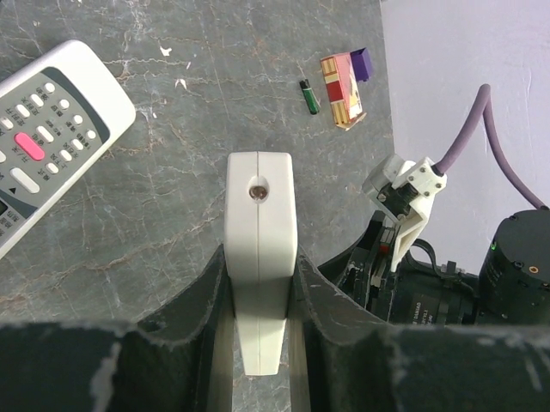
Q: Camera-to-point (32, 204) range?
A: 169 millimetres
Q: Tell me if point (278, 174) is nearer to the camera than 240 millimetres.
A: yes
Q: Tell me the distance between the camera and point (7, 180).
A: 161 millimetres
Q: Judging from the image, how far is point (149, 311) from point (278, 174)?
A: 169 millimetres
